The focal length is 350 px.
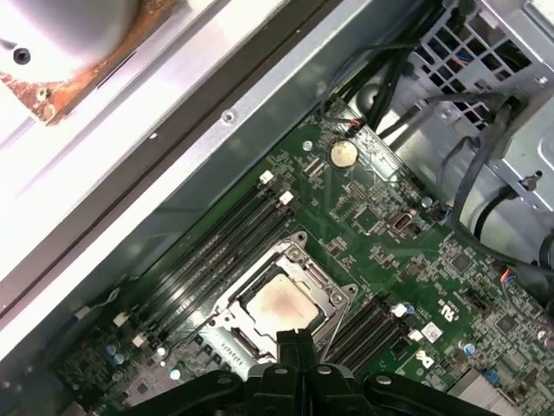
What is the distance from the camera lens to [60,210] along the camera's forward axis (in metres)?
0.287

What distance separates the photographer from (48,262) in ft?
0.365

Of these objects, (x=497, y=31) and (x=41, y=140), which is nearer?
(x=497, y=31)

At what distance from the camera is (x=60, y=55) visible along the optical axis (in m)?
0.260

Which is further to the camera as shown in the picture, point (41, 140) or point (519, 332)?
point (41, 140)

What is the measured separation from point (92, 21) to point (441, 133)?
0.285 metres

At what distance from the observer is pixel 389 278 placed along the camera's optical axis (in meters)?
0.261

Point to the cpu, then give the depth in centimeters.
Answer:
[275,303], 25.3 centimeters

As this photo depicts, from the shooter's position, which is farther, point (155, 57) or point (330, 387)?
point (155, 57)

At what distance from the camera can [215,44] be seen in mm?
288

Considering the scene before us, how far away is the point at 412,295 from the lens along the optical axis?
26.1cm

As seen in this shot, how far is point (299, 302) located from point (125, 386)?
0.149 meters

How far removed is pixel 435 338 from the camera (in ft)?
0.855

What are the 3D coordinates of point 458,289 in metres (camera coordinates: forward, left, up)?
(0.261, -0.140, -0.060)

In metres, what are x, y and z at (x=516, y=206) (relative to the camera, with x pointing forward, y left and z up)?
(0.273, -0.194, 0.004)

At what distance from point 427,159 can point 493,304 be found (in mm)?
123

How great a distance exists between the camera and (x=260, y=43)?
111 millimetres

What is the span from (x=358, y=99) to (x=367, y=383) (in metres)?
0.228
